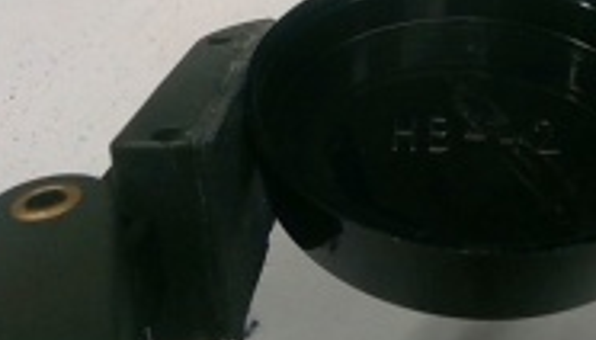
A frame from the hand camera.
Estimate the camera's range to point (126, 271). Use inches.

2.9

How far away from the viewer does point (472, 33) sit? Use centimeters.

10.4

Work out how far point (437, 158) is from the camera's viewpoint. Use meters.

0.096

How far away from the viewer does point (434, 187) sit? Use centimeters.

9.4

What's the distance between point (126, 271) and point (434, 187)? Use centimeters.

4.1

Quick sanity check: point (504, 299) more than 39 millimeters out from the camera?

Yes

